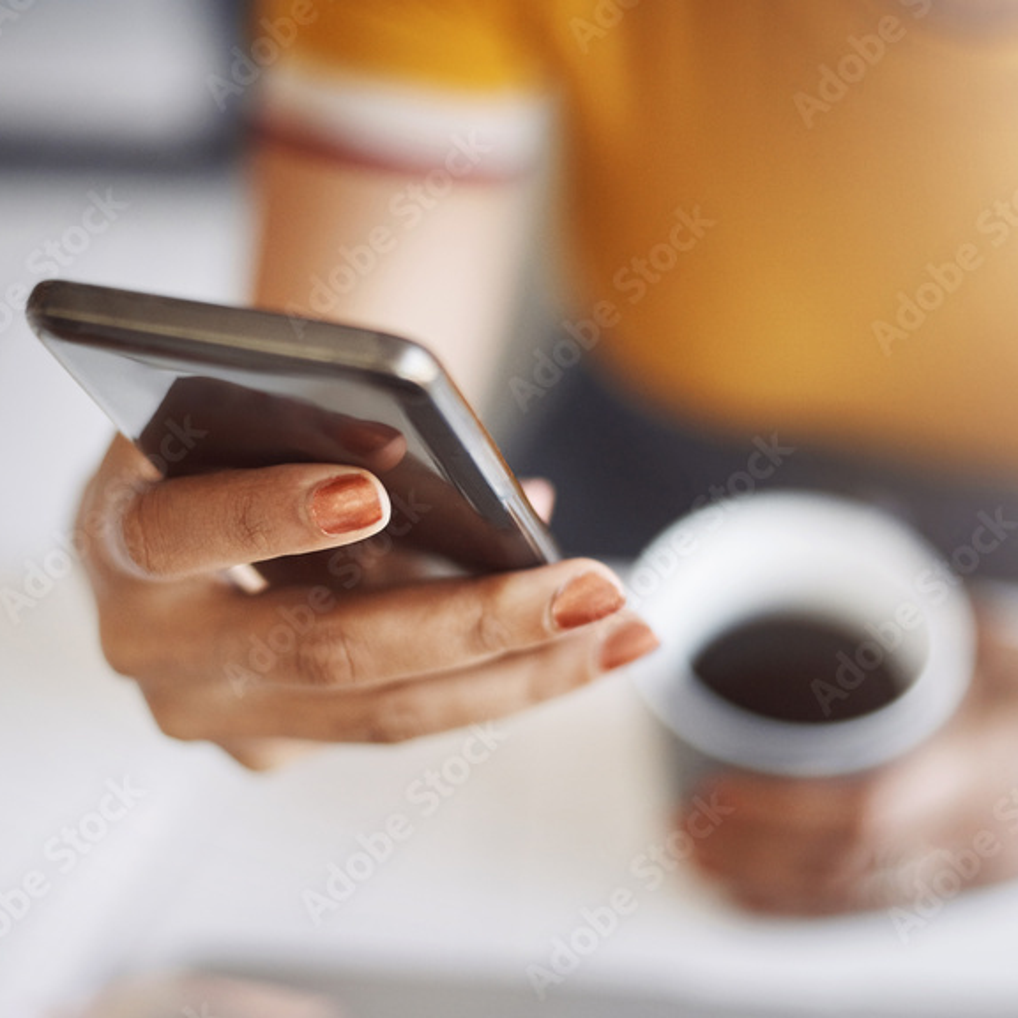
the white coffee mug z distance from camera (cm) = 30.4
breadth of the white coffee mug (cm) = 8.1
